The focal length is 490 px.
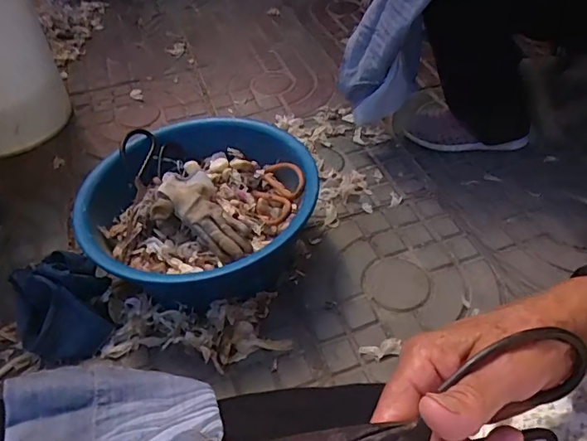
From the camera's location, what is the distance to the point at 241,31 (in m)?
1.244

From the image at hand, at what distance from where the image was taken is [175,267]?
2.170 ft

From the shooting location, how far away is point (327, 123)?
3.132 feet

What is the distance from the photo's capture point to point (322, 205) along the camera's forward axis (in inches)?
32.19

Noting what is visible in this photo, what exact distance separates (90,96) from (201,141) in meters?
0.454

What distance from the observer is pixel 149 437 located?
1.354ft

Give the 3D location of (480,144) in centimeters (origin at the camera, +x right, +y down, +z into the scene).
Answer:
(32.2, -13.1, 84.2)

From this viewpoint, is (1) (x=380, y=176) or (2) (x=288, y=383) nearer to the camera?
(2) (x=288, y=383)

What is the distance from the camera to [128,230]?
698 mm

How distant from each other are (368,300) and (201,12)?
3.307 ft

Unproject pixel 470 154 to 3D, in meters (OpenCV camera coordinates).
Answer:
(0.309, -0.115, 0.852)

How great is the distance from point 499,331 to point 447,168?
65.0 cm

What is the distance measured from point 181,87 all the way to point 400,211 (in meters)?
0.586

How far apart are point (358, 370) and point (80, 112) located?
2.731ft

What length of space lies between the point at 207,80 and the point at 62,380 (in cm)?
82.8

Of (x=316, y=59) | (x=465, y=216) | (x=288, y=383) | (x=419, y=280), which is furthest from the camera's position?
(x=316, y=59)

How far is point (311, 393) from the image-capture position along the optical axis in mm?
407

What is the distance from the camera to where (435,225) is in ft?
2.526

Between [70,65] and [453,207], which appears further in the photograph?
[70,65]

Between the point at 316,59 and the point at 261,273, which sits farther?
the point at 316,59

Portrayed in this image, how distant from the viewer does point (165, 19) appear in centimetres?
129.4

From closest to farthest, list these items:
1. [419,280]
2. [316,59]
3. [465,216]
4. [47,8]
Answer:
[419,280]
[465,216]
[316,59]
[47,8]

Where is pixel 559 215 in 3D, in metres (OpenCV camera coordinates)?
(0.397, -0.007, 0.731)
